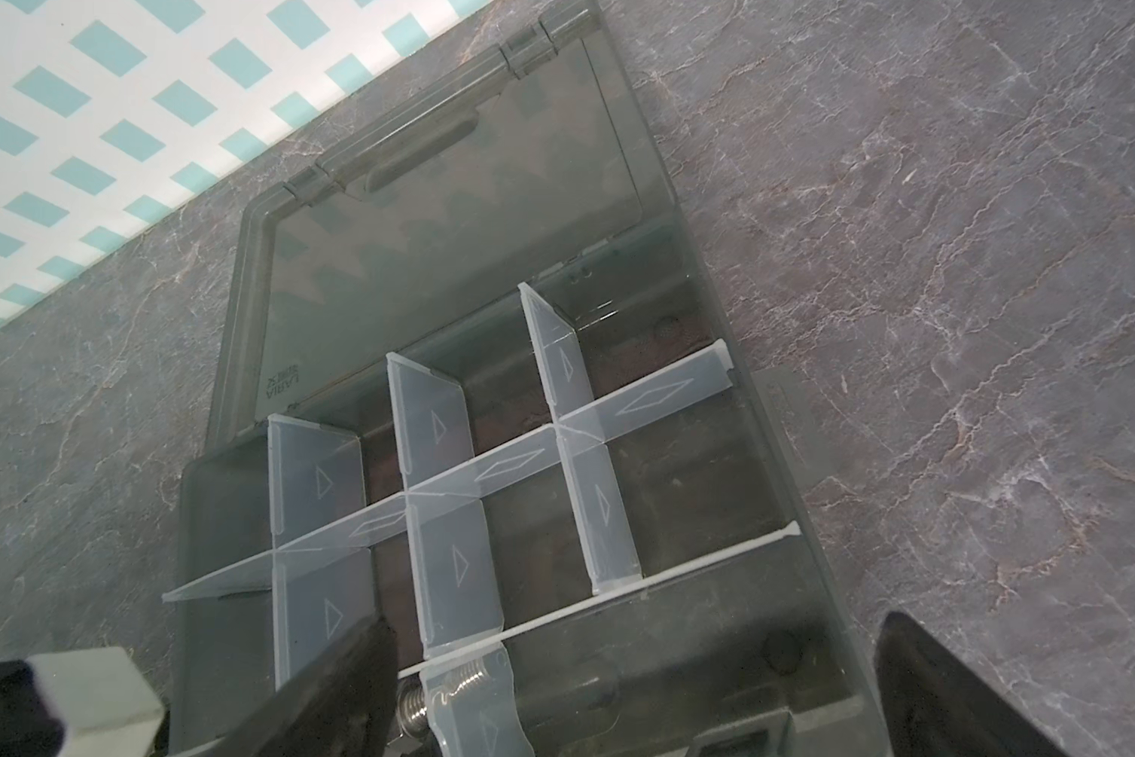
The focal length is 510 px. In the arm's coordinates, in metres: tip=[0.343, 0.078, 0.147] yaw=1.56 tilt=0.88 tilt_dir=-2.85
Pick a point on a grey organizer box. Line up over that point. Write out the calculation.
Grey organizer box: at (525, 486)
Spot straight below the gripper: (740, 602)
Gap right in the picture ~ -0.105 m
Gap up in the picture ~ 0.050 m
Picture right, in the arm's axes = (cos(yaw), sin(yaw)) = (cos(1.56), sin(1.56)) = (0.011, 1.000)
Picture up, in the arm's axes = (-sin(yaw), cos(yaw)) = (-1.000, 0.011)
Move = gap right * picture right + gap up * picture up = -0.105 * (0.011, 1.000) + 0.050 * (-1.000, 0.011) = (-0.051, -0.104) m
Goal = tip + move = (0.343, 0.078) + (-0.051, -0.104) = (0.292, -0.026) m
Distance to move = sqrt((-0.051)**2 + (-0.104)**2) = 0.116 m
Already lined up (within 0.02 m)? 0.116 >= 0.02, so no
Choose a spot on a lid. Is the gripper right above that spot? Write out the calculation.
Lid: at (510, 169)
Spot straight below the gripper: (740, 602)
Gap right in the picture ~ -0.127 m
Gap up in the picture ~ 0.237 m
Picture right, in the arm's axes = (cos(yaw), sin(yaw)) = (cos(1.56), sin(1.56)) = (0.011, 1.000)
Picture up, in the arm's axes = (-sin(yaw), cos(yaw)) = (-1.000, 0.011)
Move = gap right * picture right + gap up * picture up = -0.127 * (0.011, 1.000) + 0.237 * (-1.000, 0.011) = (-0.238, -0.124) m
Goal = tip + move = (0.343, 0.078) + (-0.238, -0.124) = (0.105, -0.046) m
Distance to move = sqrt((-0.238)**2 + (-0.124)**2) = 0.268 m
Lined up (within 0.02 m)? 0.268 >= 0.02, so no
